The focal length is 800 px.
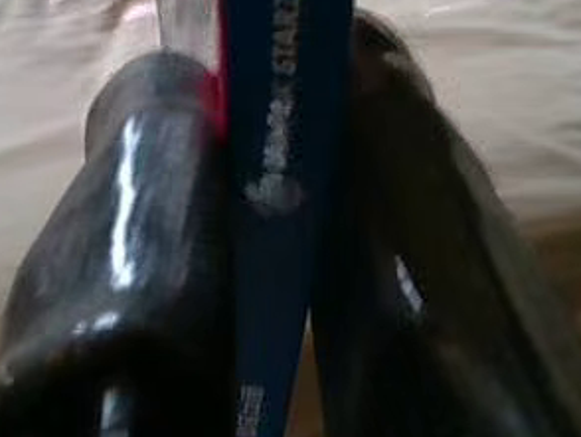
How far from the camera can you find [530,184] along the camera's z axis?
1.454 ft

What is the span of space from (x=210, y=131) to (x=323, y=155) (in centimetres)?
1.1

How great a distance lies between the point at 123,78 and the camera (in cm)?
8.0

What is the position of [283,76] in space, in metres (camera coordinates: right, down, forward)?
(-0.001, -0.012, 0.066)

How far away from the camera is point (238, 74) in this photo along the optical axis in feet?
0.217

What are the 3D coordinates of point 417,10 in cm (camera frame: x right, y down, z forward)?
(8.3, -13.7, 51.8)

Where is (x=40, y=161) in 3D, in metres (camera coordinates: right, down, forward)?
(-0.154, -0.035, 0.474)

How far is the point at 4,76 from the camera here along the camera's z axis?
51.7 cm

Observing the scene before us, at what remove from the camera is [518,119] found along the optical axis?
1.513 feet

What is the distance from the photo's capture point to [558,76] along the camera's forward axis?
0.476 m

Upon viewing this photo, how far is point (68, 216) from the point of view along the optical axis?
0.224 feet

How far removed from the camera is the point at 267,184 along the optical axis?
0.074 meters

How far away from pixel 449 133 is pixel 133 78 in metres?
0.032

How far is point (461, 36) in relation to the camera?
0.501 metres
